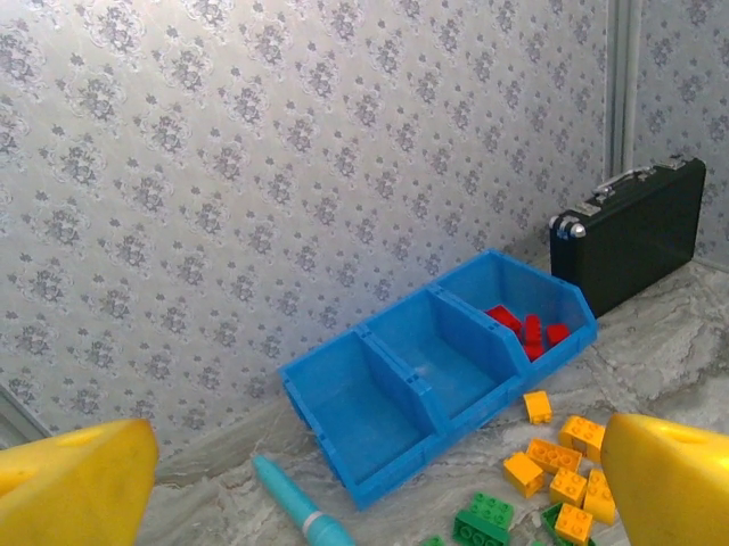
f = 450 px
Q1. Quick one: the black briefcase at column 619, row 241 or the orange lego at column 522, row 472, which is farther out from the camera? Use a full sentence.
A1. In terms of distance to the camera, between the orange lego at column 522, row 472 and the black briefcase at column 619, row 241 the larger belongs to the black briefcase.

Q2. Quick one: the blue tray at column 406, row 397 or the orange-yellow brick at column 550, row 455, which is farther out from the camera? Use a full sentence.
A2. In terms of distance to the camera, between the orange-yellow brick at column 550, row 455 and the blue tray at column 406, row 397 the larger belongs to the blue tray.

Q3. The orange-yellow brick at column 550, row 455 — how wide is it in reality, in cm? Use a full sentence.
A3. For the orange-yellow brick at column 550, row 455, the width is 3.6 centimeters.

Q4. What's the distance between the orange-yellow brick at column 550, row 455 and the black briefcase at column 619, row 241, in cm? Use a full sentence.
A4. The segment joining the orange-yellow brick at column 550, row 455 and the black briefcase at column 619, row 241 has a length of 35.5 centimeters.

